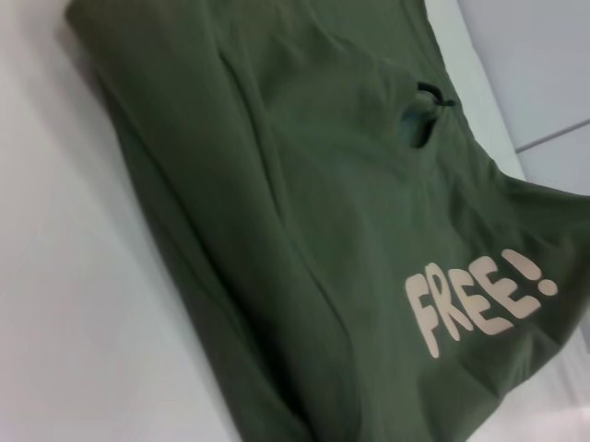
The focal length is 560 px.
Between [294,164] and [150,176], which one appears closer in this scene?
[150,176]

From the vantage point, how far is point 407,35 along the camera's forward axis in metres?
0.529

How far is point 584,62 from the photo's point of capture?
0.832 metres

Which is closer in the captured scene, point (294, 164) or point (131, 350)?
point (131, 350)

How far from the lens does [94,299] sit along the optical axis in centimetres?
14.8

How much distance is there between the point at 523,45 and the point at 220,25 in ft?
2.559

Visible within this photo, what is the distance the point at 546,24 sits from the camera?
0.869 metres

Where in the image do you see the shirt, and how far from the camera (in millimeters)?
(304, 211), 241 millimeters

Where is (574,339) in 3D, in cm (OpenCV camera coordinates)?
(37.0, 14.9, 73.5)

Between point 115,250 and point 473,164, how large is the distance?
41.7 centimetres

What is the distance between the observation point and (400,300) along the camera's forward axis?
299mm

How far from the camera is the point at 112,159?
172mm

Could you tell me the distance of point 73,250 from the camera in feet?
0.487

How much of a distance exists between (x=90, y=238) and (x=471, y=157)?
1.404ft

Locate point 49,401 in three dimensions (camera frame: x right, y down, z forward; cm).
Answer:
(-5.4, 4.0, 12.8)

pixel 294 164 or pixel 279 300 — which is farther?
pixel 294 164

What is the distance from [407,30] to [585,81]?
0.438 metres

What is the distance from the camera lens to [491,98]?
34.73 inches
